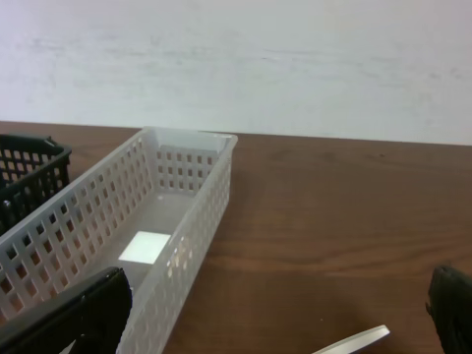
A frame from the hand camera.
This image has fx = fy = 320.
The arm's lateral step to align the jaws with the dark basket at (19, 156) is 12 inches left.
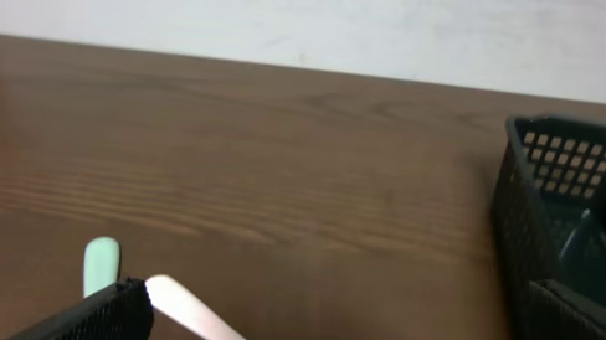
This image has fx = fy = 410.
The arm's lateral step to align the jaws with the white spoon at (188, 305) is 4 inches left.
